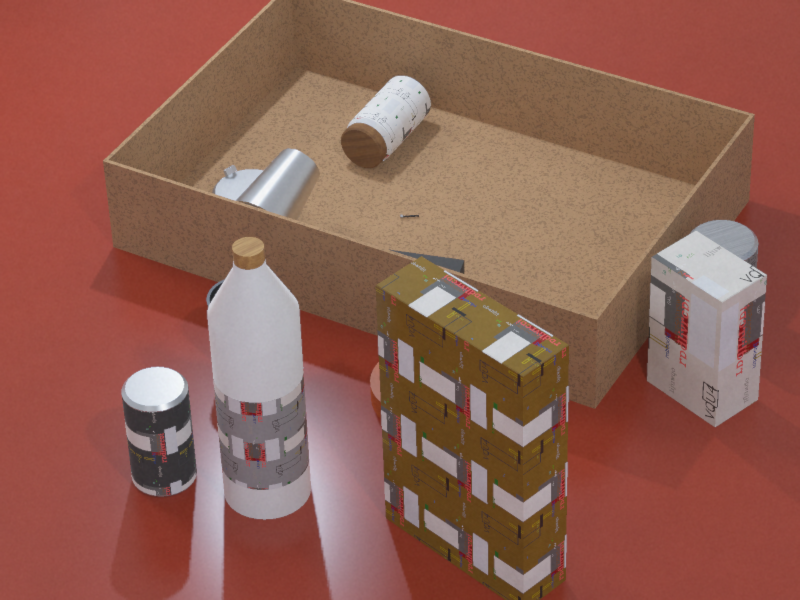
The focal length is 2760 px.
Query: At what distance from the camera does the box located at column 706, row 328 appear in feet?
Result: 9.1
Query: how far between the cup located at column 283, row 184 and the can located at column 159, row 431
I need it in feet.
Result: 1.4
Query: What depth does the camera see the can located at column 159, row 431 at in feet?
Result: 8.9
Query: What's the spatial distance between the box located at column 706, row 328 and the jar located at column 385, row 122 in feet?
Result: 1.9
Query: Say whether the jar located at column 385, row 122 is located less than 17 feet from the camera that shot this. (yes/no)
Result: yes
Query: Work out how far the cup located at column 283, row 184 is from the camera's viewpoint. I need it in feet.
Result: 9.9
